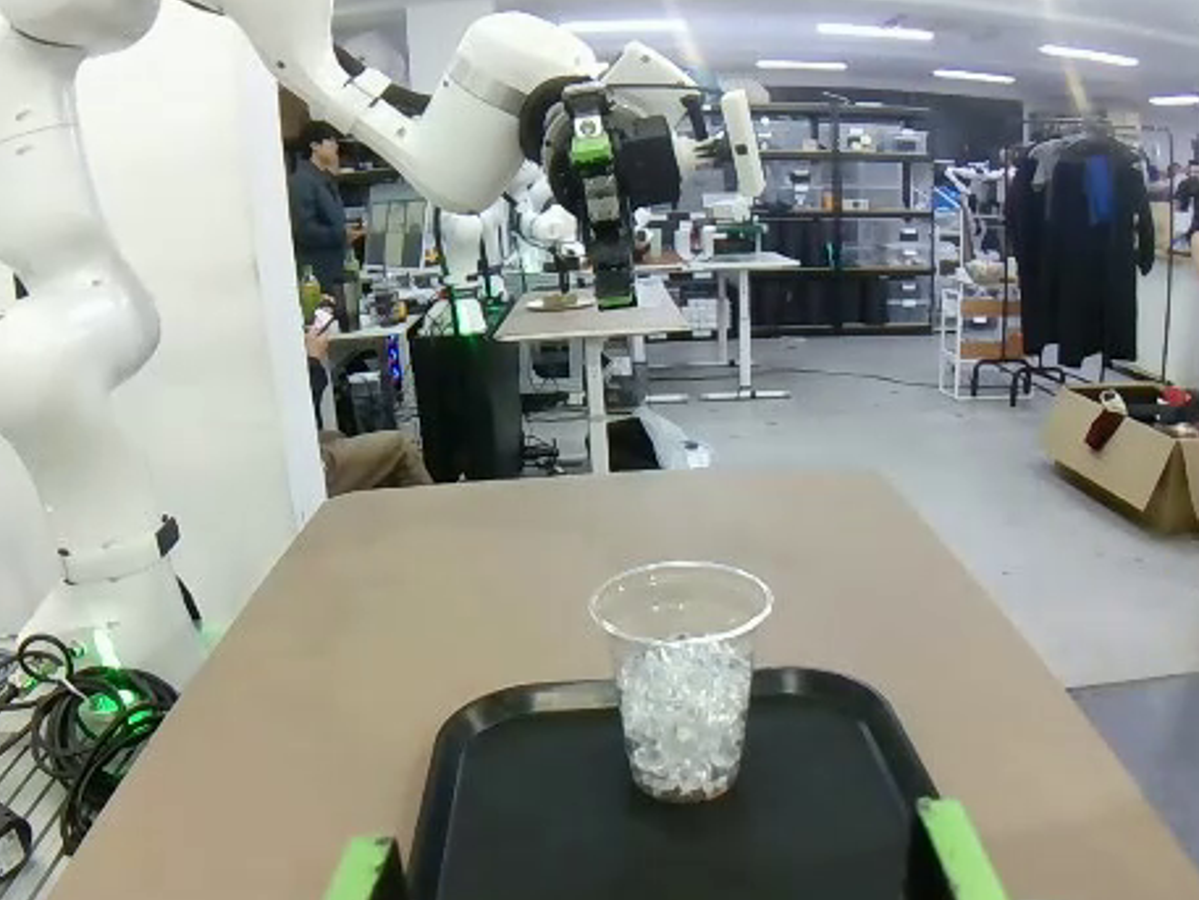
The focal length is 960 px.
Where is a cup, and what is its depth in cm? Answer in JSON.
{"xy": [678, 617], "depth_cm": 47.9}
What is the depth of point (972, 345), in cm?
451.9
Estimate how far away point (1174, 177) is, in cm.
525.3
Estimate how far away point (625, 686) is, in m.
0.464
